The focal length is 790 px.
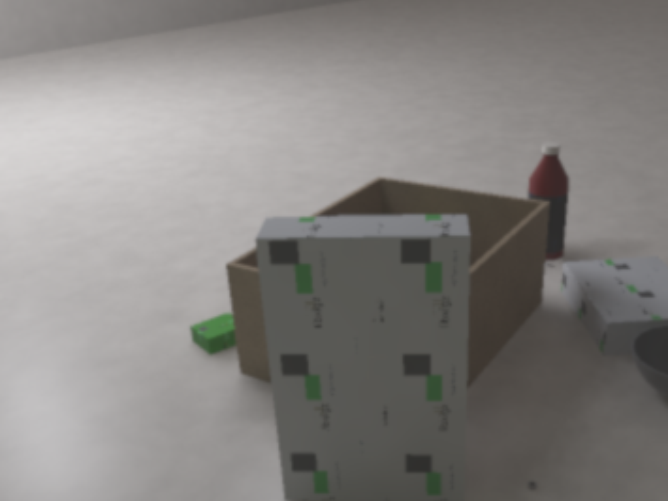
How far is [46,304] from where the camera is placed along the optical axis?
136.6 cm

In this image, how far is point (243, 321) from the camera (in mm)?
1077

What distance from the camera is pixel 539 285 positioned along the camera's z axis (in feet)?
4.05

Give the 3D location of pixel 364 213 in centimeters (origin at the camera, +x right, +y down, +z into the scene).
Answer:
(5.2, -5.9, 132.1)

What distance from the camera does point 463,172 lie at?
189.6 cm

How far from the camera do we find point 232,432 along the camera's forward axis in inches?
39.09

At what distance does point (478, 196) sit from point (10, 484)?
0.78m

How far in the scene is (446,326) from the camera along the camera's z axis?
760 millimetres

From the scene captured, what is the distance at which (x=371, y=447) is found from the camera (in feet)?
2.71

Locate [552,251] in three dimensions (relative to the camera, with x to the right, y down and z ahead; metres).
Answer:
(0.390, 0.003, 1.401)

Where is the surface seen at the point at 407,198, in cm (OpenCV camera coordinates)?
(12.4, -8.5, 133.1)

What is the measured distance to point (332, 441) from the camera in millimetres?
829

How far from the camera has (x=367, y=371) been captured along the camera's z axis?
790mm

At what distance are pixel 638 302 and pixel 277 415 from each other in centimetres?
59.9
